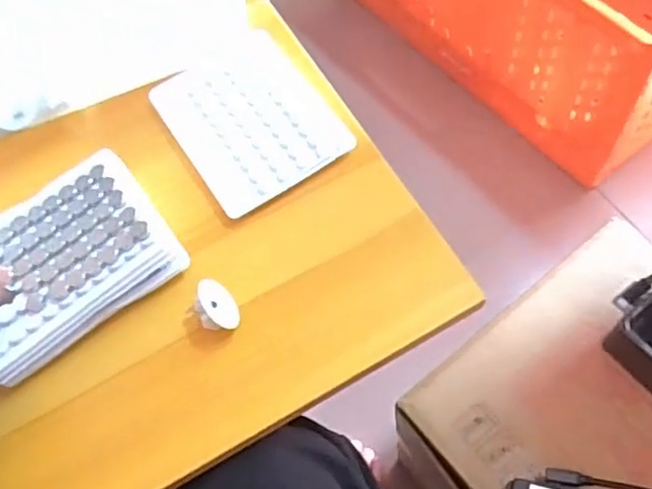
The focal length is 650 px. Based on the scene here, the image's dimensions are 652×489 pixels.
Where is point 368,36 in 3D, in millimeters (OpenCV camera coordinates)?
(89, -440, 1379)

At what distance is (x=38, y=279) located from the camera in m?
0.386

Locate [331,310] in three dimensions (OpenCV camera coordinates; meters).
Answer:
(0.003, 0.041, 0.398)

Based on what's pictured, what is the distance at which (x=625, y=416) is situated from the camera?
0.512m

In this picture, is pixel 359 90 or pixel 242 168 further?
pixel 359 90

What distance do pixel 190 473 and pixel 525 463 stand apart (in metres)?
0.282

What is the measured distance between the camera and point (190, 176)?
443mm

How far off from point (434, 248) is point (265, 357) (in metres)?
0.122

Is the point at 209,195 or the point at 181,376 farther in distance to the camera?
the point at 209,195

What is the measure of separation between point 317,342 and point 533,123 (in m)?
0.666

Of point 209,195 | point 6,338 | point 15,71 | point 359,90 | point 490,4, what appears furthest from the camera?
point 359,90

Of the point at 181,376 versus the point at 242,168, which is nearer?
the point at 181,376

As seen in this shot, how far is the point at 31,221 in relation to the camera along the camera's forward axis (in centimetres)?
41.0

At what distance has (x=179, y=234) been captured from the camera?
0.422 metres

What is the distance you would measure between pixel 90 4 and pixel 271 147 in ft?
0.678

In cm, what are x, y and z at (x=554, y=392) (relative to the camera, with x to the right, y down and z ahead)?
(18.9, 12.3, 53.1)

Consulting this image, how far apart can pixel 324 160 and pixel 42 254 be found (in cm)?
18.6

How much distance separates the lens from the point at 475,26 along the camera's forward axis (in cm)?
91.5

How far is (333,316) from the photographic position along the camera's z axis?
39.8 centimetres

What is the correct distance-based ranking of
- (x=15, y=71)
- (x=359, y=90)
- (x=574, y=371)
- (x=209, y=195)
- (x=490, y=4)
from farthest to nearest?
(x=359, y=90), (x=490, y=4), (x=574, y=371), (x=15, y=71), (x=209, y=195)

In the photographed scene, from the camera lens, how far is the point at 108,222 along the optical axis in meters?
0.397

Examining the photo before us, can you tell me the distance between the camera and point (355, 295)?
399 millimetres

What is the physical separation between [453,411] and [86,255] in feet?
1.041
